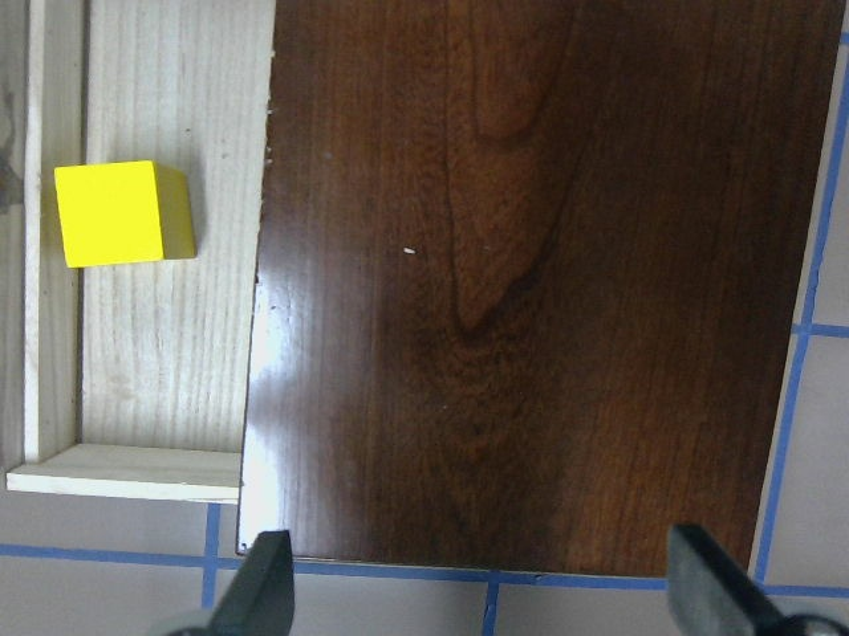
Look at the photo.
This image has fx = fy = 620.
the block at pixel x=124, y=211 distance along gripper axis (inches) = 6
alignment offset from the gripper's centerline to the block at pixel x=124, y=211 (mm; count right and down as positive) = -163, -94
